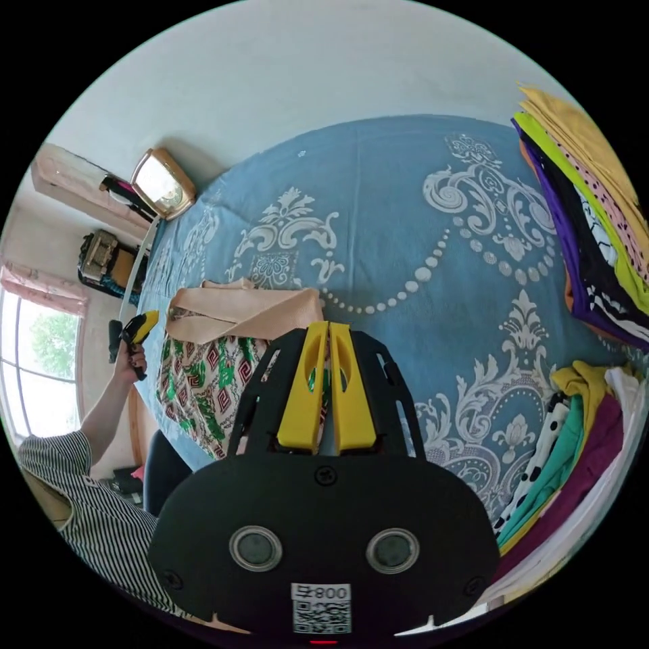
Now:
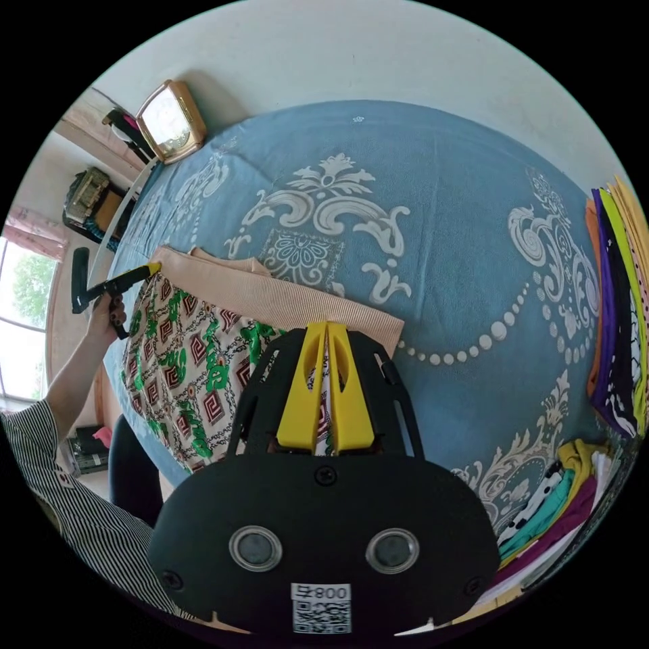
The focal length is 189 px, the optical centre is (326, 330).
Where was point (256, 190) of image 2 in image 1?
[240, 231]
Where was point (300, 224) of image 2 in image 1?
[270, 247]
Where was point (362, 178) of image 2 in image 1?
[306, 202]
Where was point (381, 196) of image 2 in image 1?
[319, 210]
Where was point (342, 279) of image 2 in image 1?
[299, 275]
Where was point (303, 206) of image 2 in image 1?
[270, 234]
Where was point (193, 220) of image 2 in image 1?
[200, 262]
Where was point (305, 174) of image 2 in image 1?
[269, 210]
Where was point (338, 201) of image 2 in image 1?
[292, 224]
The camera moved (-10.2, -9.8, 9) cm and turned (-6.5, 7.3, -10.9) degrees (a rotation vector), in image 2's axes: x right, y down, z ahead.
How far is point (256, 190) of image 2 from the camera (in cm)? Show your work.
In image 1: (240, 231)
Lens distortion: too large to triangulate
Depth by eye ≈ 35.1 cm
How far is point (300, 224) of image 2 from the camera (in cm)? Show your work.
In image 1: (270, 247)
Lens distortion: too large to triangulate
Depth by eye ≈ 30.7 cm
